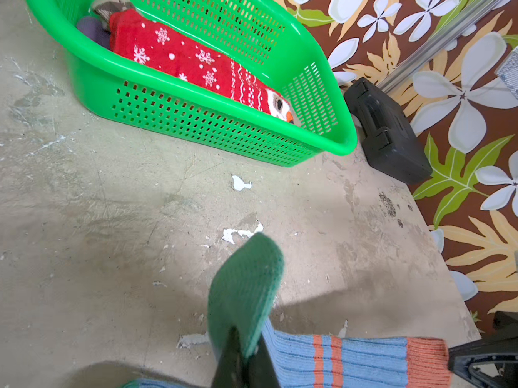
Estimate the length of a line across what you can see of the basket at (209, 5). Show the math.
Physical span ≈ 37.0 cm
Edges: (29, 6), (339, 90)
Span in the image = √((339 - 29)² + (90 - 6)²) = 321 px
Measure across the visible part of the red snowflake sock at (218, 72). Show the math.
Physical span ≈ 22.4 cm
Edges: (109, 24), (289, 103)
Span in the image = √((289 - 109)² + (103 - 24)²) = 197 px
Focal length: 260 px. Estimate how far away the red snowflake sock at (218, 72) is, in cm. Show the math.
Depth = focal length × physical span / span in the image = 260 × 22.4 / 197 = 29.6 cm
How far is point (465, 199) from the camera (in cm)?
63.3
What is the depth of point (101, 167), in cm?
24.3
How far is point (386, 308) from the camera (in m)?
0.396
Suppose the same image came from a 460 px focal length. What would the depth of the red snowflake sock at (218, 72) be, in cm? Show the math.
Depth = focal length × physical span / span in the image = 460 × 22.4 / 197 = 52.3 cm
